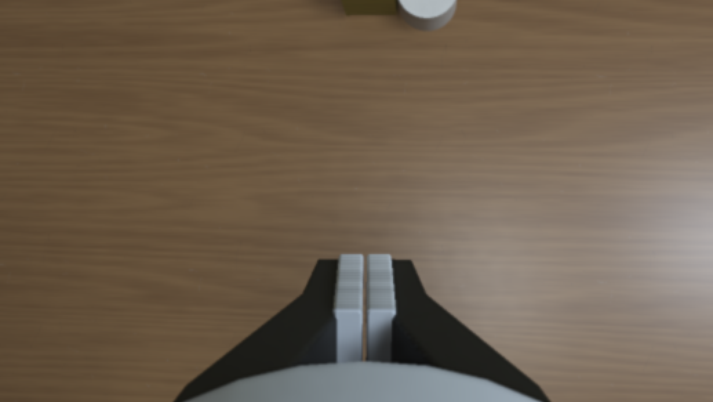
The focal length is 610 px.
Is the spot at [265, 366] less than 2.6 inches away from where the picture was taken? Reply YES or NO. NO.
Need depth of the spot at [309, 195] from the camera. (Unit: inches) 18 inches.
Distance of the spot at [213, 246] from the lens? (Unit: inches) 18 inches.
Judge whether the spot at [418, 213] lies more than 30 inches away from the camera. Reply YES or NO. NO.
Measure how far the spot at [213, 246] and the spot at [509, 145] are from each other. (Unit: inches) 9 inches.
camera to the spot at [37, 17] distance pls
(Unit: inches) 20 inches.
